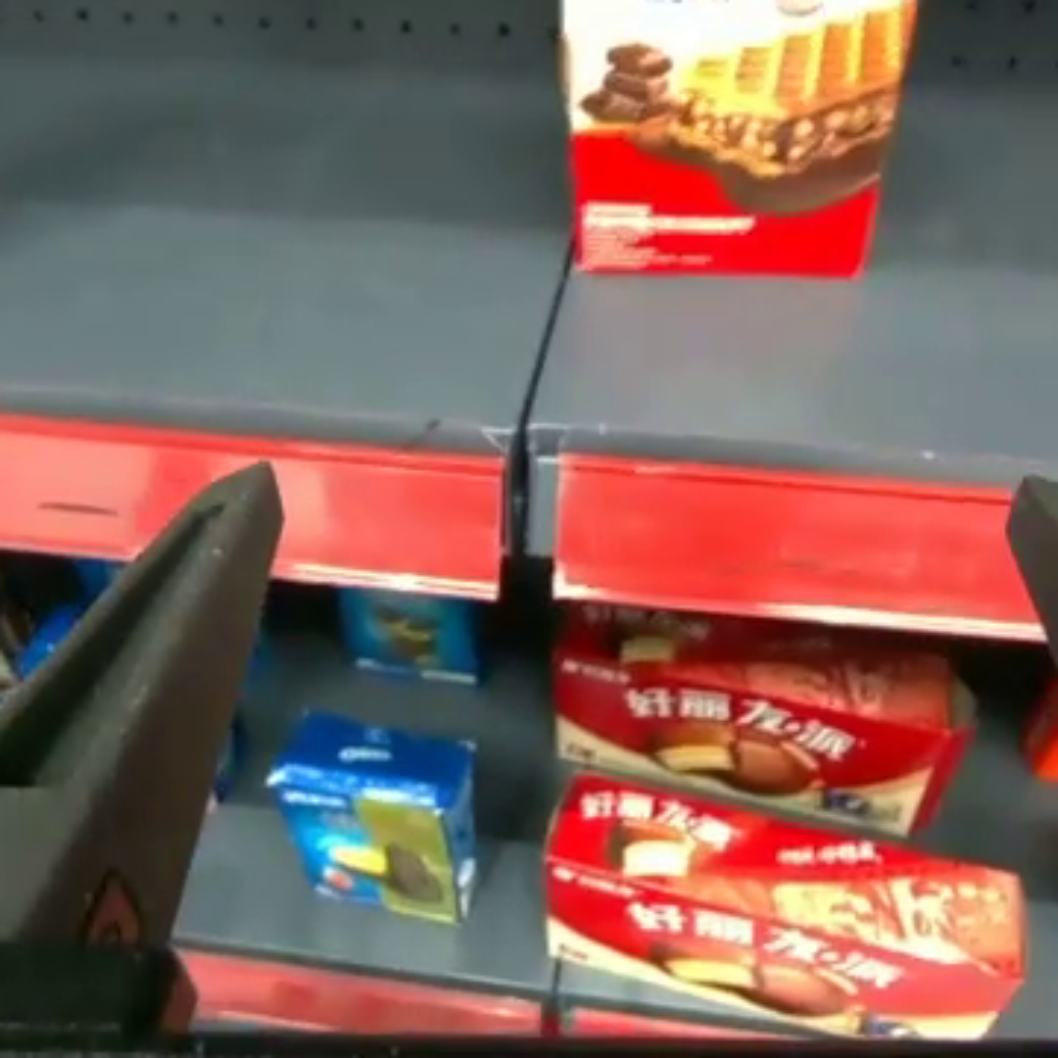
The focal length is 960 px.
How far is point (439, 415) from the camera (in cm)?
27.1
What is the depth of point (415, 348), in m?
0.295
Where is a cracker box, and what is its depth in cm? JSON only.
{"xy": [833, 930], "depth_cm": 46.0}
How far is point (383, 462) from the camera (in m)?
0.268
